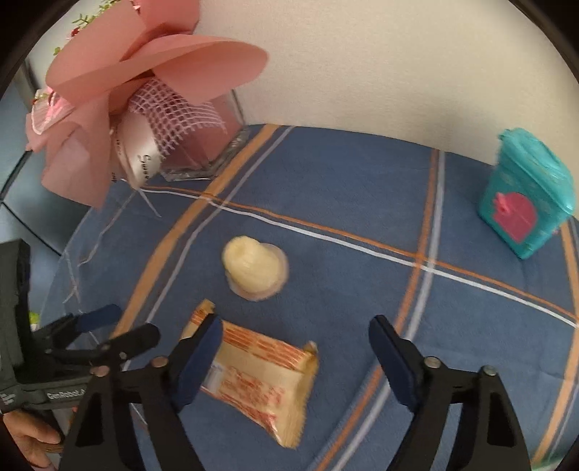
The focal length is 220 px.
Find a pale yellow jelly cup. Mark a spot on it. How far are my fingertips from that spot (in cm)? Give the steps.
Where the fingertips would meet: at (295, 316), depth ~ 12.9 cm
Pale yellow jelly cup: at (253, 267), depth ~ 14.4 cm
Forward = object depth - fingertip depth = 14.4 - 12.9 = 1.5 cm
Right of the fingertips ~ -2.7 cm
Down from the fingertips ~ -2.8 cm
Total distance = sqrt(forward**2 + right**2 + down**2) = sqrt(1.5**2 + (-2.7)**2 + (-2.8)**2) = 4.2 cm
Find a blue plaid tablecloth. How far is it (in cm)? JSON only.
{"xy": [343, 188], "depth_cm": 19.5}
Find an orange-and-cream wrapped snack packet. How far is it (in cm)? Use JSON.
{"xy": [260, 376], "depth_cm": 10.3}
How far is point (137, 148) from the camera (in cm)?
13.4
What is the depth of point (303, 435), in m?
0.11
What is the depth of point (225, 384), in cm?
10.4
